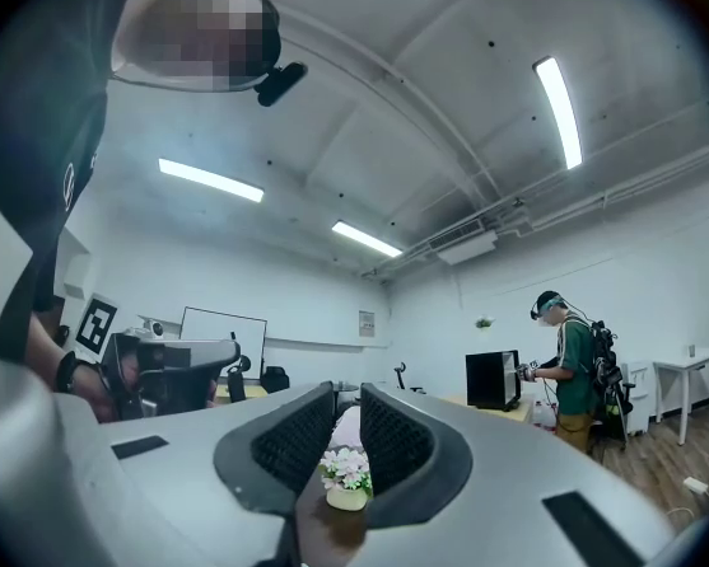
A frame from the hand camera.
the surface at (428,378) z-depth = 335.2 cm.
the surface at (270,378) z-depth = 268.7 cm.
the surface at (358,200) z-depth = 291.5 cm.
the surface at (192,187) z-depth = 225.8 cm.
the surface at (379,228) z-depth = 352.2 cm.
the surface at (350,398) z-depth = 339.7 cm.
